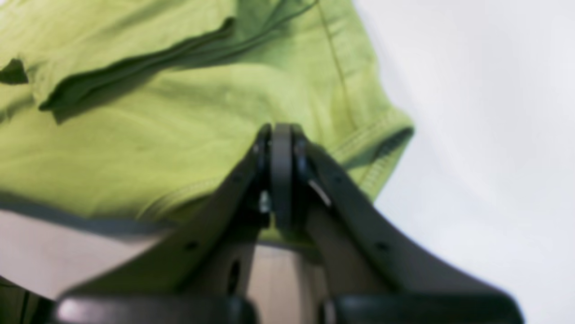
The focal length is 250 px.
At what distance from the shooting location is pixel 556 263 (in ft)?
0.319

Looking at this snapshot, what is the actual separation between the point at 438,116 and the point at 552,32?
2.44 inches

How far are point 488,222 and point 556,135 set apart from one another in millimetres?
46

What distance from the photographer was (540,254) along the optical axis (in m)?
0.099

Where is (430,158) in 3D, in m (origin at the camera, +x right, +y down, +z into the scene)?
(0.064, -0.002, 0.111)

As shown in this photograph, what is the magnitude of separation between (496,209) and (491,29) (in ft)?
0.269

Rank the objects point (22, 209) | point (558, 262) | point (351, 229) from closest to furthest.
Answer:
point (351, 229)
point (558, 262)
point (22, 209)

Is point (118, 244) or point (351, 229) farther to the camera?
point (118, 244)

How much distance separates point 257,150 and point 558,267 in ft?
0.427

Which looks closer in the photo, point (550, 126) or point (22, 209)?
point (550, 126)

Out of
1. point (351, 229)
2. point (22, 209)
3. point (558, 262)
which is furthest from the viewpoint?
point (22, 209)

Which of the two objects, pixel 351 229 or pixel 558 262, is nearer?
pixel 351 229

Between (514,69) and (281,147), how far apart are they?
4.34 inches

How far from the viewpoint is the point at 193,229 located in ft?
0.207

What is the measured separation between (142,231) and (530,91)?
194 millimetres

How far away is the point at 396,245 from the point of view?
57 mm

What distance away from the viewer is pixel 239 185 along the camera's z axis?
81mm

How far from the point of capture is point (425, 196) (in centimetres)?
11.0

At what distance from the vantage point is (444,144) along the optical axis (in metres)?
0.110

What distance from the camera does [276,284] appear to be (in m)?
0.116

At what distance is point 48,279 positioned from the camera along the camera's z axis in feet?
0.454

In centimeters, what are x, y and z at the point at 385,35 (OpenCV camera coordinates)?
(4.9, -6.4, 12.4)

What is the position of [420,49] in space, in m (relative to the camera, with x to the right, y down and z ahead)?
(0.064, -0.054, 0.119)
